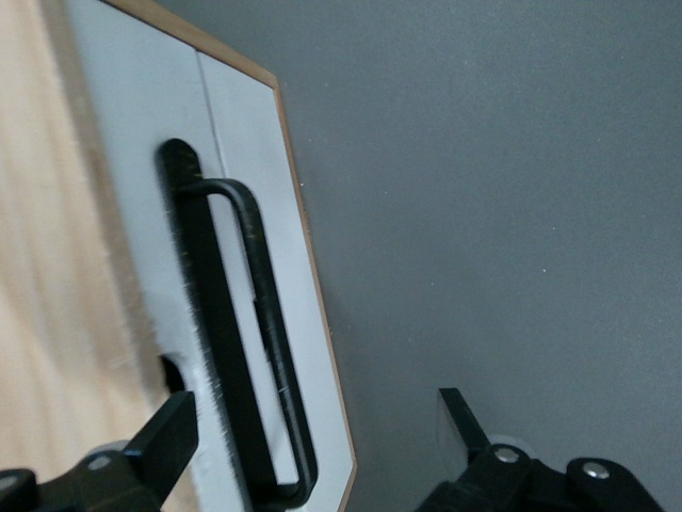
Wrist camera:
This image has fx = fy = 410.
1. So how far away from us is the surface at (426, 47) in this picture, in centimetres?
30.1
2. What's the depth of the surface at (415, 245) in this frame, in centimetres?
33.1
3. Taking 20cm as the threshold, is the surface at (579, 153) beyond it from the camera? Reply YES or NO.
YES
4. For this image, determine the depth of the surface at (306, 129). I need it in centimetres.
33.5
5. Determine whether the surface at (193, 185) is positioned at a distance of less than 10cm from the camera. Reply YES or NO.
NO
